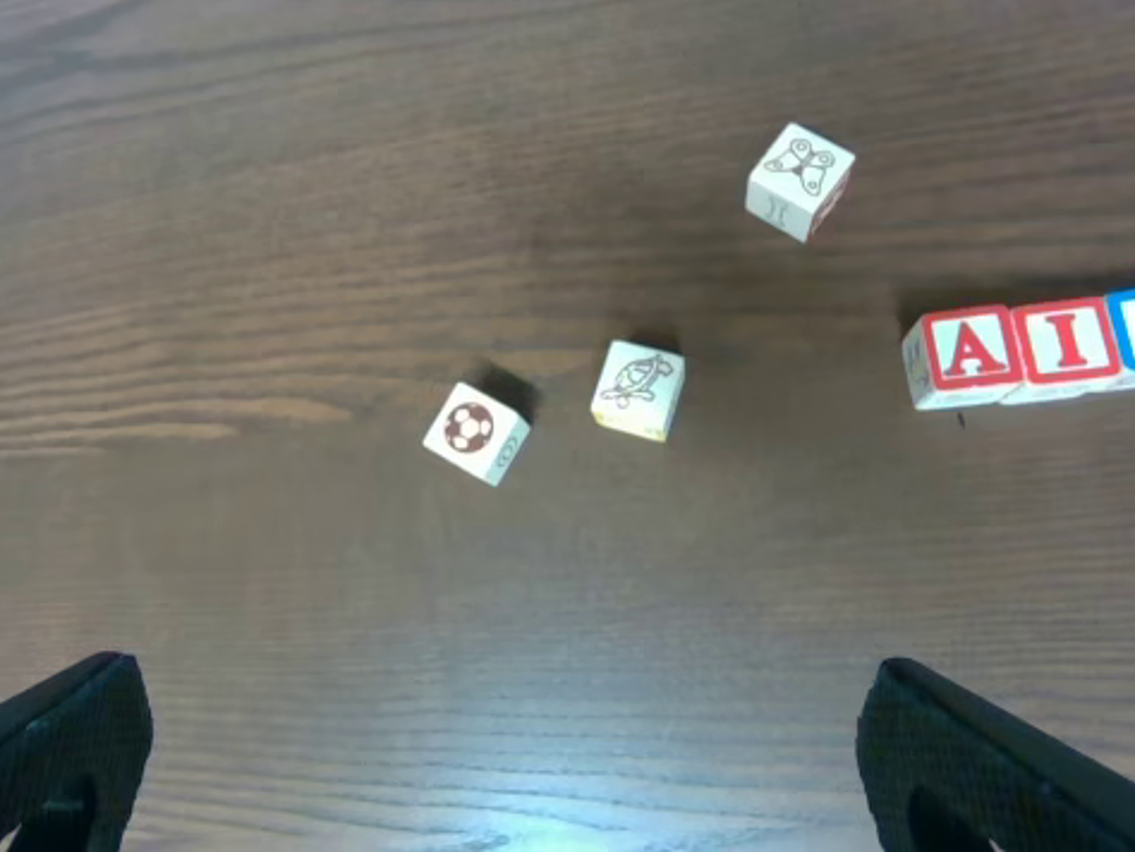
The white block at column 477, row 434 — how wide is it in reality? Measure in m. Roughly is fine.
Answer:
0.04
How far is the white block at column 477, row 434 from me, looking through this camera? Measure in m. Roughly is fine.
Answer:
0.32
